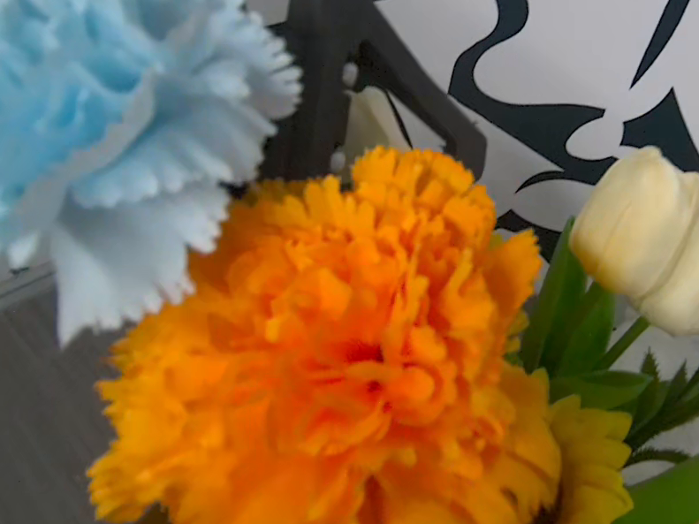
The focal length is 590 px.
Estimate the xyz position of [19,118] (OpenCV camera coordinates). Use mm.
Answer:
(-37, -16, 81)

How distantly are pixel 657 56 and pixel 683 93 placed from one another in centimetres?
3.3

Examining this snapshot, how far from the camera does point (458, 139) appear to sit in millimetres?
177

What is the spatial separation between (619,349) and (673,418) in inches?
1.12

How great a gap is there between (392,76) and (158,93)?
92mm

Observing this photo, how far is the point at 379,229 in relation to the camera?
3.57 inches

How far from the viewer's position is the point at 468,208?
0.301 ft

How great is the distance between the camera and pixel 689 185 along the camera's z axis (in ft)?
0.524

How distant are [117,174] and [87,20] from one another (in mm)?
19

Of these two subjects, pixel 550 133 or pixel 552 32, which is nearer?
pixel 552 32

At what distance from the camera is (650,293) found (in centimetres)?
17.3

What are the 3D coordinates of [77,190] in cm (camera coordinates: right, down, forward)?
(-3.0, -0.8, 7.9)

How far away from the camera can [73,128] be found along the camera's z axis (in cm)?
7.9

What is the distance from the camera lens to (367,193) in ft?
0.310

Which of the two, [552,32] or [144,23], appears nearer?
[144,23]

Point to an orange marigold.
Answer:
(332,379)

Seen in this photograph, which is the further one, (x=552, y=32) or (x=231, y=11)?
(x=552, y=32)

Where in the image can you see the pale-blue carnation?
[38,120]

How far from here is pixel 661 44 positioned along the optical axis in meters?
0.388
